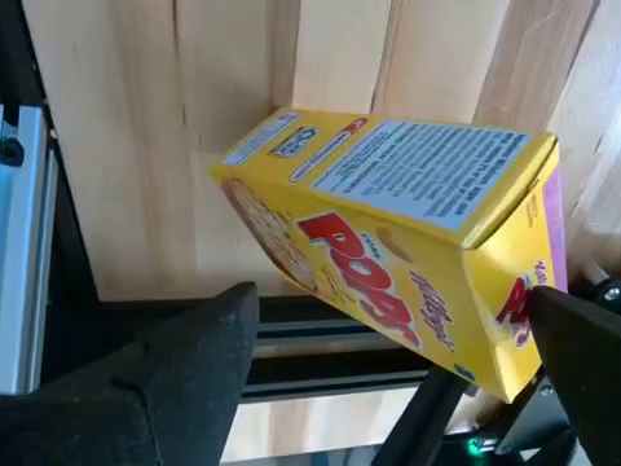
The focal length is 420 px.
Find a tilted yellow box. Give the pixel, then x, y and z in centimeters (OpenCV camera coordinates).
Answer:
(401, 246), at (2.2, 0.3, 9.7)

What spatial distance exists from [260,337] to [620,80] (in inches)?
9.09

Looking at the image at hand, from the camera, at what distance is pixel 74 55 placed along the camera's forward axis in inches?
6.37

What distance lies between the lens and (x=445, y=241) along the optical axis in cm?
8.3

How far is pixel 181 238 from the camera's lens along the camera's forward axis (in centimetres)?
21.4

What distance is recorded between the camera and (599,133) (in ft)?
0.676

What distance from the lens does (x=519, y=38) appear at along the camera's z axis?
17.3 centimetres

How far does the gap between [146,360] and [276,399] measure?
216 mm

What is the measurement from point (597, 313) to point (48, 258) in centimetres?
18.4

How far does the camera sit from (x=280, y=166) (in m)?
0.138

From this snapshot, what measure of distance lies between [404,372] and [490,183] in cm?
21.4

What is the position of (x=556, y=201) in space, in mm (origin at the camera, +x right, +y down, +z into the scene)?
(59, -8, 94)

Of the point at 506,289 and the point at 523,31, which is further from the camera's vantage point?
the point at 523,31

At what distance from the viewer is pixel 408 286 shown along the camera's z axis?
4.23 inches

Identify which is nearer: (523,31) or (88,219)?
(523,31)

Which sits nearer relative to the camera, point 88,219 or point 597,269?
point 88,219

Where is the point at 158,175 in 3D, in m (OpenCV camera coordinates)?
(-0.066, -0.025, 0.193)

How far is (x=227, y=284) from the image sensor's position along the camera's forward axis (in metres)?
0.234
